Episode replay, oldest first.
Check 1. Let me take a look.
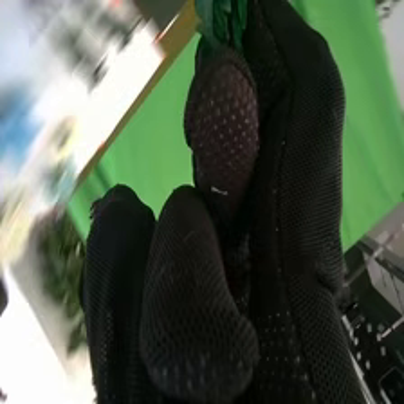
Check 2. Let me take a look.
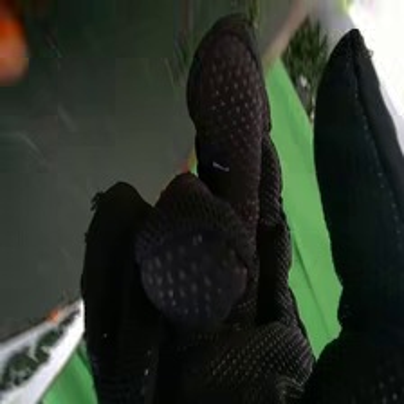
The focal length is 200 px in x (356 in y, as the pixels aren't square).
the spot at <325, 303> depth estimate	1.36 metres.
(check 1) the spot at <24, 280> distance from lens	2.42 metres.
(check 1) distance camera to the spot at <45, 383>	2.45 metres.
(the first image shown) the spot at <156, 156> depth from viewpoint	1.33 metres.
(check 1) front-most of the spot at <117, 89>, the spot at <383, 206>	The spot at <117, 89>.
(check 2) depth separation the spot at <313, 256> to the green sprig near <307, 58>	1.54 metres.
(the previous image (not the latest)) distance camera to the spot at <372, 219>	1.33 metres.
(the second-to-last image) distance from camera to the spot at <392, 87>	1.19 metres.
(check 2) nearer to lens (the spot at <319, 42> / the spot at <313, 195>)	The spot at <313, 195>.
